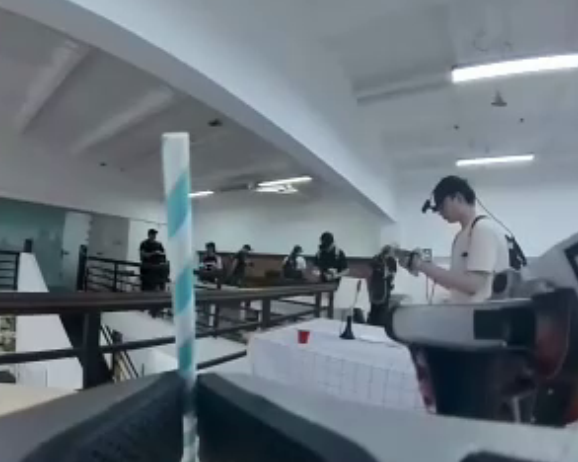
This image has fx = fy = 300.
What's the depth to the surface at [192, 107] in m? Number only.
4.21
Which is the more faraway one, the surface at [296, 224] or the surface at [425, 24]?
surface at [296, 224]
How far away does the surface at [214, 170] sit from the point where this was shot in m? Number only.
6.75
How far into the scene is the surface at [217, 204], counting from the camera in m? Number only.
7.44
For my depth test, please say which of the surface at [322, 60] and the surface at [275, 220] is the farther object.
surface at [275, 220]
